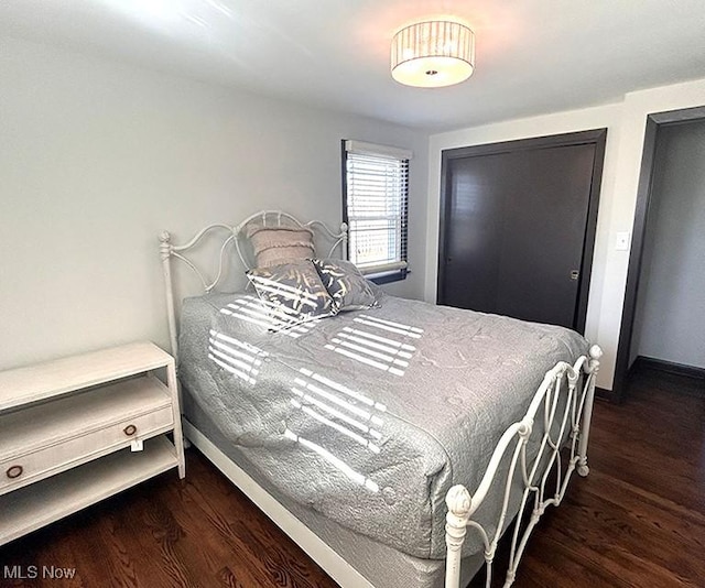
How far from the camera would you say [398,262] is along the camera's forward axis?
3850 millimetres

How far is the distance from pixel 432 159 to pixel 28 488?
393 cm

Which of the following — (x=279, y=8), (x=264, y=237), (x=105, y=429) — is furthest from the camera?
(x=264, y=237)

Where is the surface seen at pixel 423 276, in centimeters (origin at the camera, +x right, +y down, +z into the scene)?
(78, -19, 422)

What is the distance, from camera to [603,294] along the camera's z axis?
2.88m

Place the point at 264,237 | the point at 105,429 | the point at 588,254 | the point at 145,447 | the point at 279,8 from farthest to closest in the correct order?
1. the point at 588,254
2. the point at 264,237
3. the point at 145,447
4. the point at 105,429
5. the point at 279,8

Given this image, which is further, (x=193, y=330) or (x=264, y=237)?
(x=264, y=237)

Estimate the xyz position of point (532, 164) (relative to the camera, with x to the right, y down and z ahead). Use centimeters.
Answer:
(155, -111, 329)

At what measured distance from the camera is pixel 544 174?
3.23 metres

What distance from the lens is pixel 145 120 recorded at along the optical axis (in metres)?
2.10

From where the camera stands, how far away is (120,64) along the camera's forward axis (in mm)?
1984

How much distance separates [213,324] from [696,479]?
107 inches

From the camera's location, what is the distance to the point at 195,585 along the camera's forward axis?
4.88 feet

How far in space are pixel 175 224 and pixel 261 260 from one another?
546 mm

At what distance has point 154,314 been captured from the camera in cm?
227

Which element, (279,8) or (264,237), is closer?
(279,8)

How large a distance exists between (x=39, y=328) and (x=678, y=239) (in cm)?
456

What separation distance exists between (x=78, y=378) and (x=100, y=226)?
804 millimetres

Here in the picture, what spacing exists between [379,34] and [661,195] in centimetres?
297

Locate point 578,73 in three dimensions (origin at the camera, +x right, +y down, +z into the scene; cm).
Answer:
(128, -125, 216)

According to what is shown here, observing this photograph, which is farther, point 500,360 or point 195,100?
point 195,100

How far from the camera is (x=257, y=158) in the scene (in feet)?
8.50

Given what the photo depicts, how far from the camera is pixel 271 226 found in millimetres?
2619
